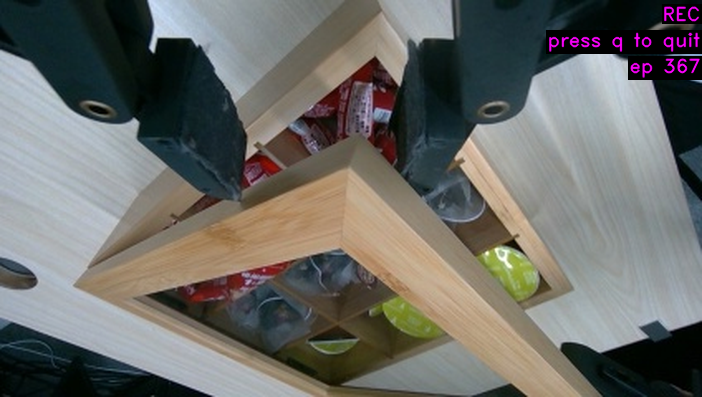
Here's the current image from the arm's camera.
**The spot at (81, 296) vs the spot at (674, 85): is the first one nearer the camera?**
no

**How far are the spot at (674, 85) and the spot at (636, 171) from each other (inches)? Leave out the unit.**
3.6

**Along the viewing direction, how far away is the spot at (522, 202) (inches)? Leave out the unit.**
11.6

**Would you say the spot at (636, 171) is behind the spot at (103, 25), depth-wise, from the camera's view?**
yes

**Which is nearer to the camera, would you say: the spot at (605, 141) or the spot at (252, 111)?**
spot at (252, 111)

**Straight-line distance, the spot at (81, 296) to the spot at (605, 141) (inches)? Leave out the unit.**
19.3

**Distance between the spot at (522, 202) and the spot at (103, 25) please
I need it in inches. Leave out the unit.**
11.8

